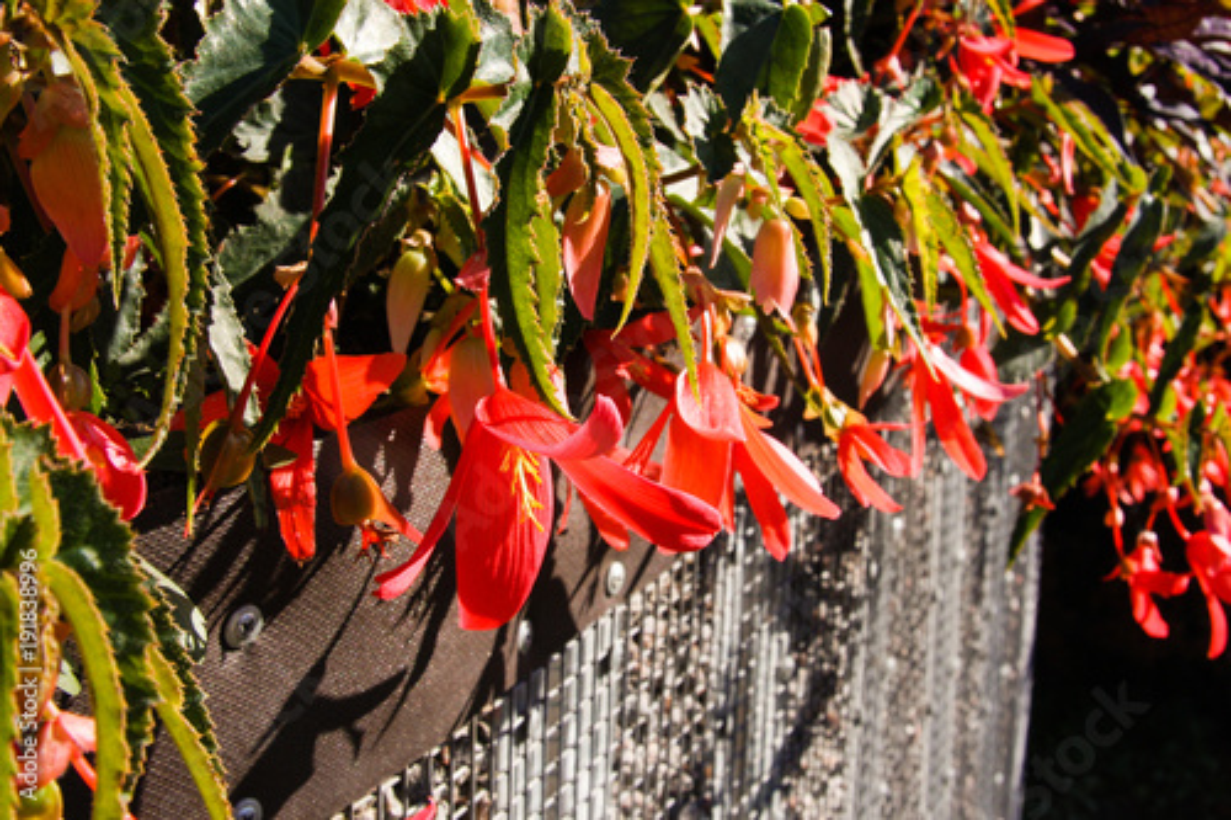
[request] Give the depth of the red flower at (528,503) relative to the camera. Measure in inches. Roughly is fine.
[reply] The distance from the camera to the red flower at (528,503) is 14in.
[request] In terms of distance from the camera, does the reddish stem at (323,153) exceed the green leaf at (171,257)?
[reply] Yes
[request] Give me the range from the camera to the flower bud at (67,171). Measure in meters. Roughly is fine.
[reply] The flower bud at (67,171) sits 0.29m from the camera.
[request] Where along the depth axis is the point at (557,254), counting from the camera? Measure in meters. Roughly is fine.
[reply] The point at (557,254) lies at roughly 0.34m from the camera.
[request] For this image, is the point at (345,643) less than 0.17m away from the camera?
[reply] No
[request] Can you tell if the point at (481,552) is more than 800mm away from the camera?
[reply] No
